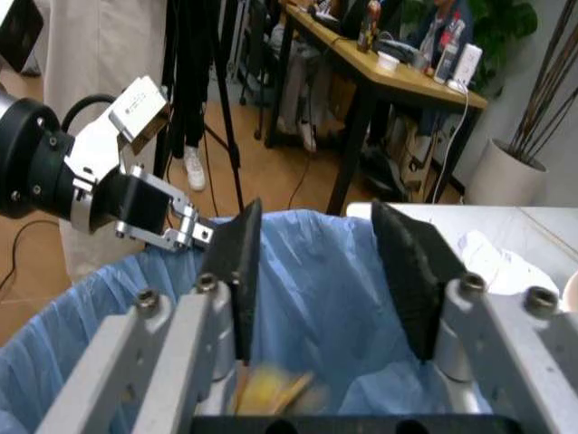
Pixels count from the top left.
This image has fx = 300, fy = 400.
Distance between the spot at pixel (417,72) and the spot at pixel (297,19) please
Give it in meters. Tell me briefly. About 0.74 m apart.
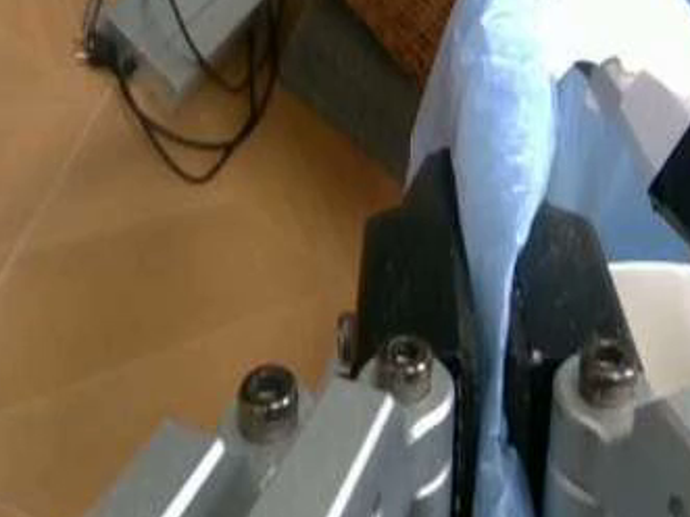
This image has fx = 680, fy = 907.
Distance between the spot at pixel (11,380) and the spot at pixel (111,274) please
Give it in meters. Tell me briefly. About 0.15 m apart.
